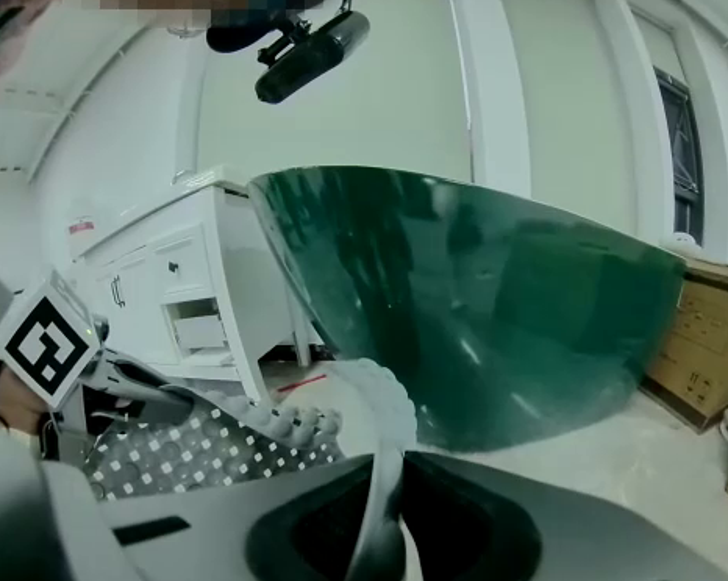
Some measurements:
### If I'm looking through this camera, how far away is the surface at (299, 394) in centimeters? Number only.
78.6

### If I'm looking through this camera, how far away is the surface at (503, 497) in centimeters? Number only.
4.6

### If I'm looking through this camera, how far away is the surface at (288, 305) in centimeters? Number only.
109.8

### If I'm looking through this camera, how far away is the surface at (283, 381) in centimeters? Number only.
91.4

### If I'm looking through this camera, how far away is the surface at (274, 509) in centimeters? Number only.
4.7

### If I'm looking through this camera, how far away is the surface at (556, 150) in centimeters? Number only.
91.2

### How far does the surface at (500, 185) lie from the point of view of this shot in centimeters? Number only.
90.7

